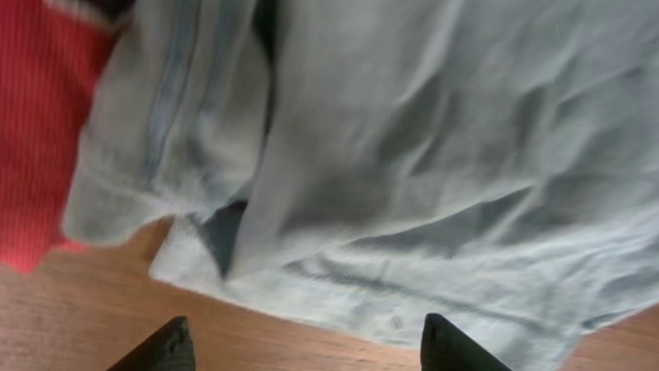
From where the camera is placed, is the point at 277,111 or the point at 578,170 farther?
the point at 578,170

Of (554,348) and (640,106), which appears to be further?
(554,348)

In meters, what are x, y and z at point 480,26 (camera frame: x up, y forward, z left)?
(0.039, 0.103, -0.037)

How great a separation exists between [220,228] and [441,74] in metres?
0.074

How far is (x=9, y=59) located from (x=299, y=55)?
54 millimetres

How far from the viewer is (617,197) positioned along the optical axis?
0.124 metres

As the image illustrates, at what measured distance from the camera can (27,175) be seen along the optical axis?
67mm

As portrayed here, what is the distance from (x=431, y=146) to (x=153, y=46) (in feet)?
0.226

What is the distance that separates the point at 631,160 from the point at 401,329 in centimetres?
9.1

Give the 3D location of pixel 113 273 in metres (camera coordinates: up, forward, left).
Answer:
(-0.028, 0.127, 0.069)

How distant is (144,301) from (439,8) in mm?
124

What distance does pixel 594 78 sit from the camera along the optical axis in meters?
0.112

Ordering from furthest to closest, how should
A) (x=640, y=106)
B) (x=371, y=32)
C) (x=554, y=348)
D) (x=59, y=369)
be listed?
(x=554, y=348) → (x=59, y=369) → (x=640, y=106) → (x=371, y=32)

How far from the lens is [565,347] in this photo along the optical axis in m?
0.173

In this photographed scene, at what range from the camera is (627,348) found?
185mm

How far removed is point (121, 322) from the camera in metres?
0.135

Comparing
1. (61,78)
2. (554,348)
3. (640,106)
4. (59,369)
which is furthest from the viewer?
(554,348)

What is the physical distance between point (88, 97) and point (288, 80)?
42 millimetres

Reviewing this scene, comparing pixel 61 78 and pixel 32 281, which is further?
pixel 32 281

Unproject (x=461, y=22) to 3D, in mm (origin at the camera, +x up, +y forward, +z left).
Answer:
(40, 102, -32)

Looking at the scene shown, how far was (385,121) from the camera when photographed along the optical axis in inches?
4.06

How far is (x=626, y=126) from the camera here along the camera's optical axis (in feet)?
0.385

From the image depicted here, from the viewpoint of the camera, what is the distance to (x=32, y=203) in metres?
0.069
